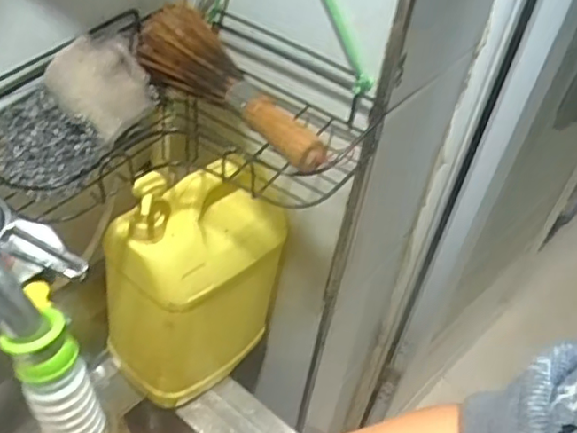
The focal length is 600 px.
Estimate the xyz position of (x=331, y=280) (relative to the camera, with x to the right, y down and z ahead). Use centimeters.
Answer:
(5.1, 7.7, 71.5)

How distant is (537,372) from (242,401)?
1.468 feet

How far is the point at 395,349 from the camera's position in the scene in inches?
45.37

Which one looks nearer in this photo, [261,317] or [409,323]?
[261,317]

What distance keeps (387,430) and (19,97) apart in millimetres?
410

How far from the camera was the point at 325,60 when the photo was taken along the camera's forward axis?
21.33 inches

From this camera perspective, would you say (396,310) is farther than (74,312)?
Yes

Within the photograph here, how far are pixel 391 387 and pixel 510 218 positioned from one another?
61.7 centimetres

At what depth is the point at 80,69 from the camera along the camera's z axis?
505mm

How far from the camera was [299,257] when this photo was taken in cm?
73.9

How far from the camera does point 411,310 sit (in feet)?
3.62

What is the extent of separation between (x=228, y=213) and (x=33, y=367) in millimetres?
374

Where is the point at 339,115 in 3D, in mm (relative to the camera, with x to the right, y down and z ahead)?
(47, -94, 567)

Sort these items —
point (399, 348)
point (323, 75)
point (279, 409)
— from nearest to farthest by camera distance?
point (323, 75), point (279, 409), point (399, 348)

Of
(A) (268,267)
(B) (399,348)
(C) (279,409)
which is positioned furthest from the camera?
(B) (399,348)

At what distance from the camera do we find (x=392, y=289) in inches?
38.79

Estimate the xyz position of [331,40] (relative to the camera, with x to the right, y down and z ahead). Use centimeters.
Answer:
(3.7, -15.0, 52.2)

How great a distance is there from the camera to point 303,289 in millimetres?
757

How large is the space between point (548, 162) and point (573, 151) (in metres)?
0.09

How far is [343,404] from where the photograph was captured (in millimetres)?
1213

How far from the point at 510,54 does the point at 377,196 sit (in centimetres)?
24.1

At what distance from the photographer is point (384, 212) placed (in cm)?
85.1

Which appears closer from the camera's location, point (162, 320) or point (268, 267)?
point (162, 320)
